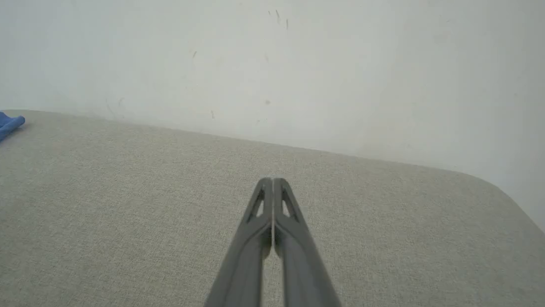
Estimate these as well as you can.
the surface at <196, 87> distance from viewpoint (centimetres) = 53.7
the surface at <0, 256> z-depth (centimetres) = 21.9
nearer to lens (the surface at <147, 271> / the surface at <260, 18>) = surface at <147, 271>
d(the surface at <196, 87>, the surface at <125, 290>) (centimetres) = 42.2
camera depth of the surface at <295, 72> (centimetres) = 48.4
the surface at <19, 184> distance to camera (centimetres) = 29.7
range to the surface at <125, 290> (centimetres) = 20.9
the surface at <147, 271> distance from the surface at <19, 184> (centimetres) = 22.7
